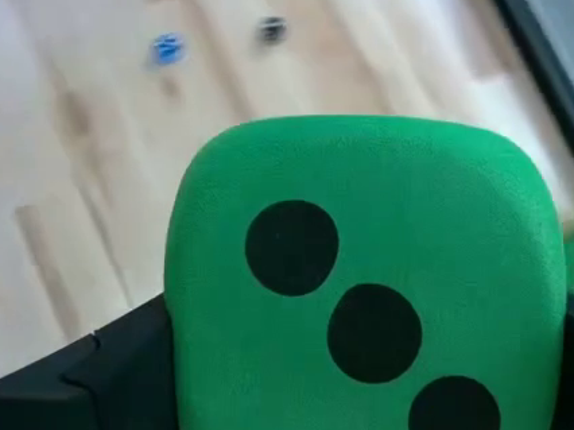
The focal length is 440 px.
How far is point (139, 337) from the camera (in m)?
0.073
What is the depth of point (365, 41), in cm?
35.0
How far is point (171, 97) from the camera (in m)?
0.317
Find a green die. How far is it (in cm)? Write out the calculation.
Location: (367, 262)
Edge pixels: (166, 293), (565, 293)
Size in the image = 565 - 166 = 399 px
Actual size: about 7.4 cm
Distance = focal length * actual size / size in the image = 440 * 7.4 / 399 = 8.2 cm
